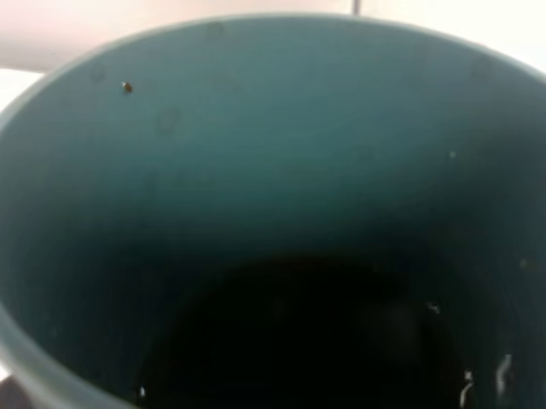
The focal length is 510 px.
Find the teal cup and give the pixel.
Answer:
(257, 153)

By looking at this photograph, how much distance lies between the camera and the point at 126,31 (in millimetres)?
409

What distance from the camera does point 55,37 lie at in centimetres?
43.1

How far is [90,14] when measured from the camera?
0.41m

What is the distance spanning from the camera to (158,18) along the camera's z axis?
1.296 feet

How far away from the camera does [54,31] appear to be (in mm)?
427
